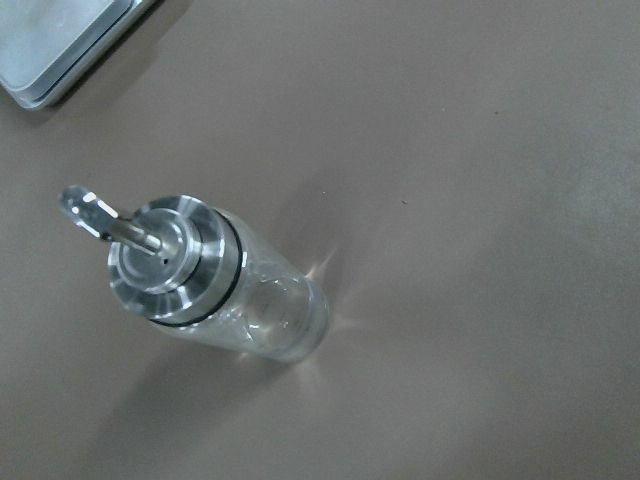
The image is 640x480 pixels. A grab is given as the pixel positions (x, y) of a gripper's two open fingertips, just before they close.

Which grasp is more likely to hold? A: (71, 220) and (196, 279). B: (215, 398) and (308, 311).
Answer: A

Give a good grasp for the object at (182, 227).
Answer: [[76, 263], [178, 172]]

